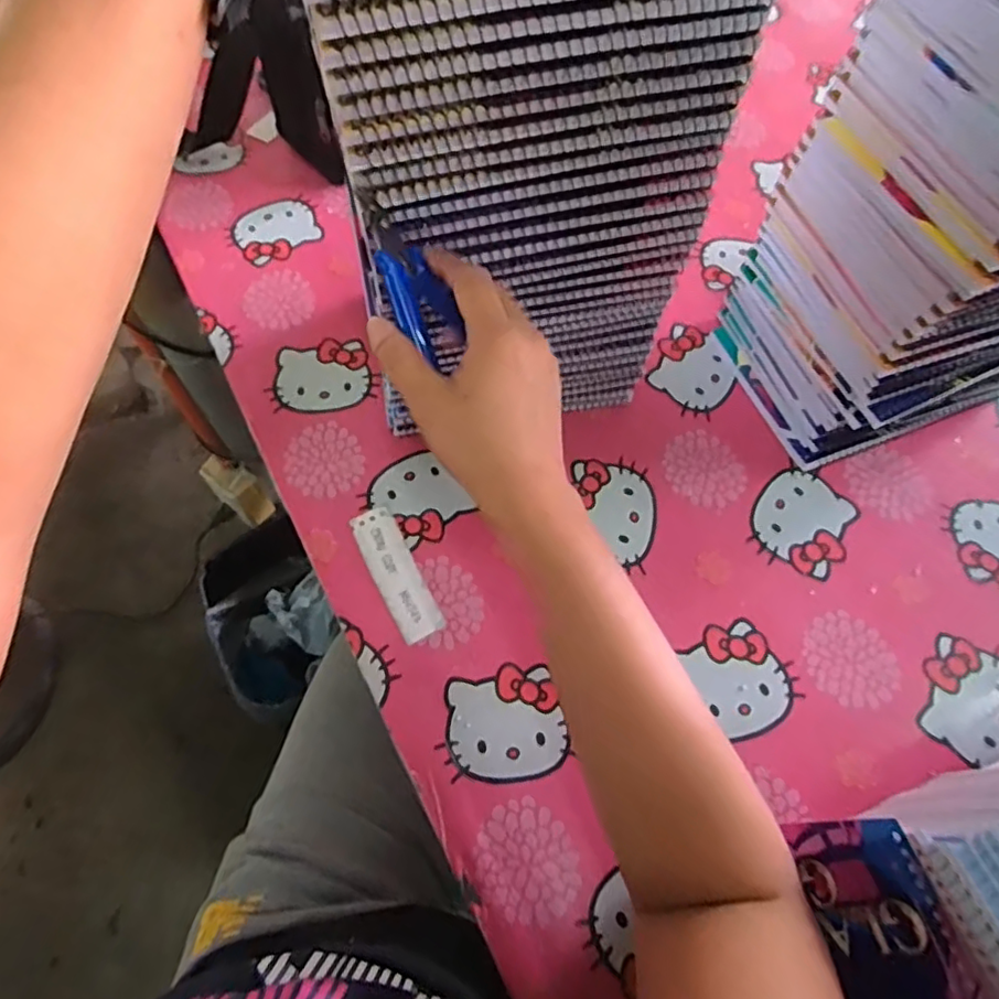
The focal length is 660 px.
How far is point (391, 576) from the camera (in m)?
0.482
